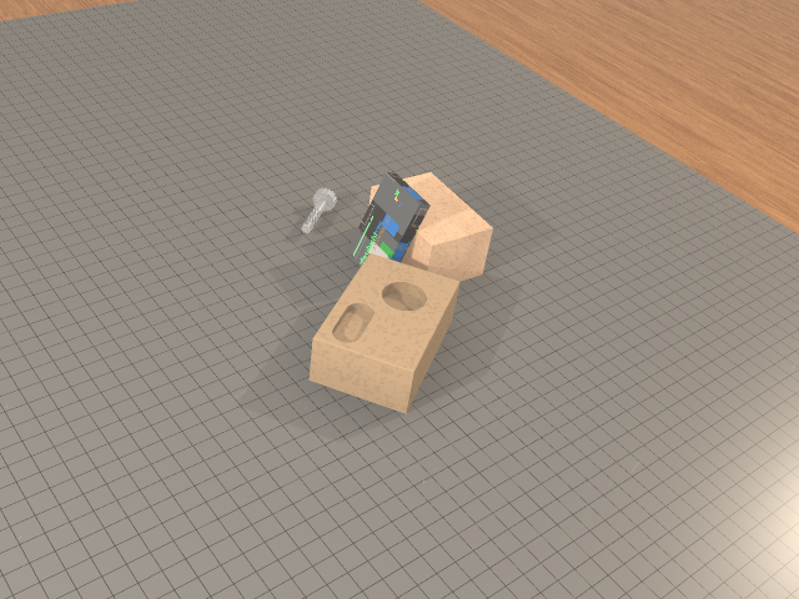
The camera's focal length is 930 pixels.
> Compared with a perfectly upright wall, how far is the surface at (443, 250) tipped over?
About 1°
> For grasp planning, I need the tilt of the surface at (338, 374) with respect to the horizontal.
About 90°
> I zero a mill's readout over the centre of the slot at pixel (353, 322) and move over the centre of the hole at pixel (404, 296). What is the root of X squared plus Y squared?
About 1.9 inches
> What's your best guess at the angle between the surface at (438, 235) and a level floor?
About 0°
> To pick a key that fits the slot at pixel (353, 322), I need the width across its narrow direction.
About 0.8 inches
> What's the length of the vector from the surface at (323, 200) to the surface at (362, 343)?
About 8.1 inches
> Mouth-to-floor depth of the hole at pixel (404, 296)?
About 0.4 inches
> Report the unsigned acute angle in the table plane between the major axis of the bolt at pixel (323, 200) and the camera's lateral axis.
About 75°
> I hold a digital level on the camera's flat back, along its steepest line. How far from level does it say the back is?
About 51°
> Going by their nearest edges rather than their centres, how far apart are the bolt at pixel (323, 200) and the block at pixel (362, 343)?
About 3.0 inches
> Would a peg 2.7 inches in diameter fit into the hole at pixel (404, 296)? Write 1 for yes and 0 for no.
0
